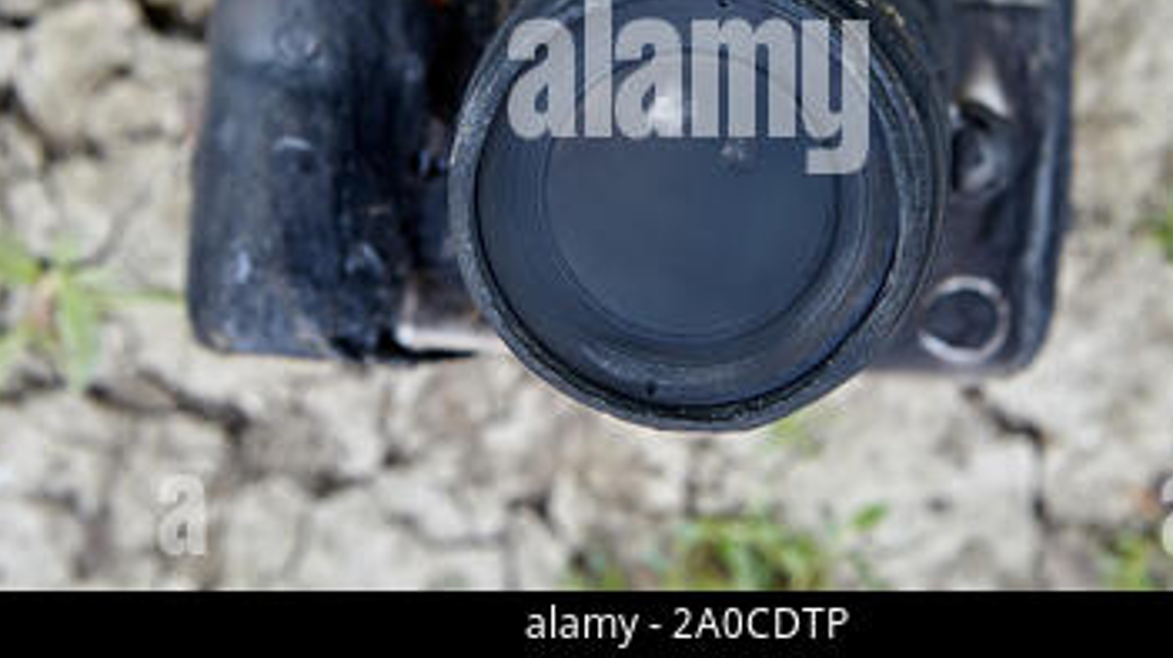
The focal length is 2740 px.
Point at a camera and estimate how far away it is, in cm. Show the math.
Pixel: (636, 101)
Opposite edges: (208, 101), (1064, 101)
Size in pixels = 1064 - 208 = 856 px
Real size ≈ 13.0 cm
Distance from the camera = focal length · real size / size in pixels = 2740 · 13.0 / 856 = 41.6 cm
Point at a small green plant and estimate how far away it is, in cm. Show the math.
Pixel: (743, 556)
Opposite edges: (573, 572), (880, 522)
Size in pixels = √((880 - 573)² + (572 - 522)²) = 311 px
Real size ≈ 6.0 cm
Distance from the camera = focal length · real size / size in pixels = 2740 · 6.0 / 311 = 52.9 cm
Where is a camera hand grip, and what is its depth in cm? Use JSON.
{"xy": [309, 148], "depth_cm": 43.2}
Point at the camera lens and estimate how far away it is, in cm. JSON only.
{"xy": [700, 175], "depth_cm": 39.3}
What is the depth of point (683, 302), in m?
0.397
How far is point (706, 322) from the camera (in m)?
0.396
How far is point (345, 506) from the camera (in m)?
0.530
